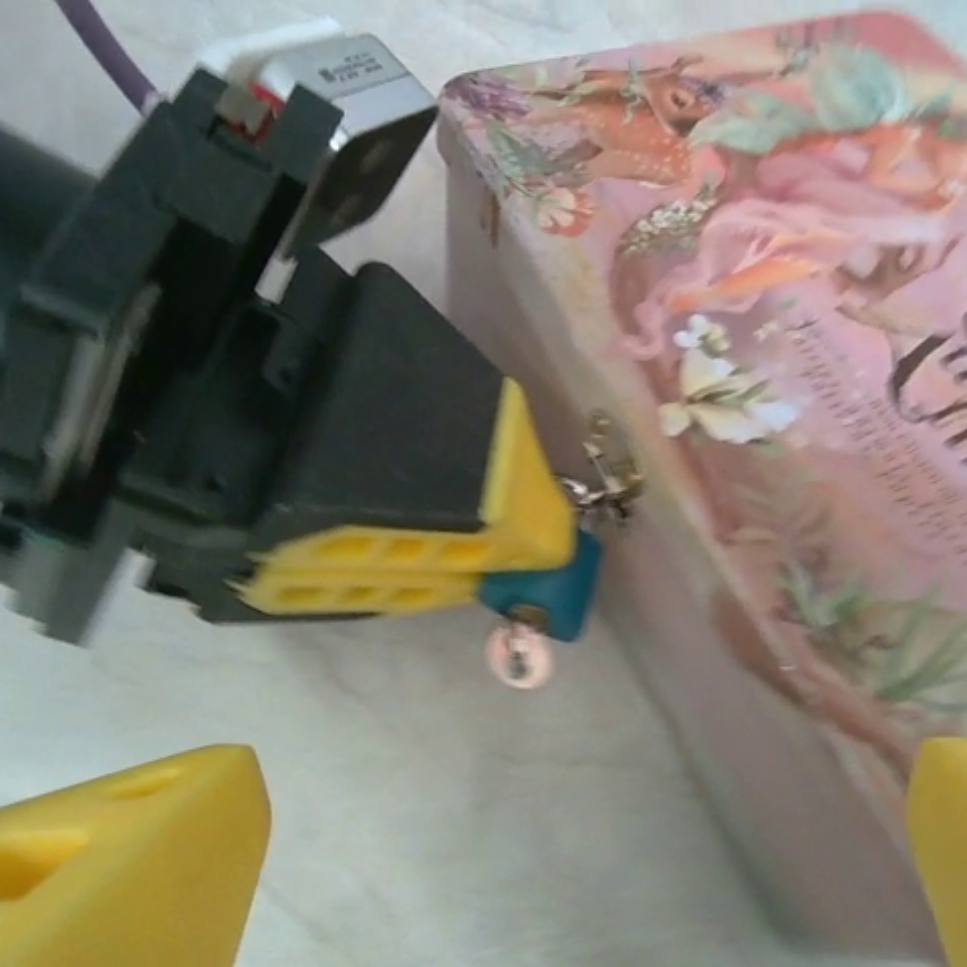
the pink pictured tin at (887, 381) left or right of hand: right
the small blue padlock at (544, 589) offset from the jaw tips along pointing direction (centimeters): 7.6
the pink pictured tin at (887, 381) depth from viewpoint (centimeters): 19.9
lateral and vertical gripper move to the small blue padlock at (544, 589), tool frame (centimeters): left 0.8; down 2.3
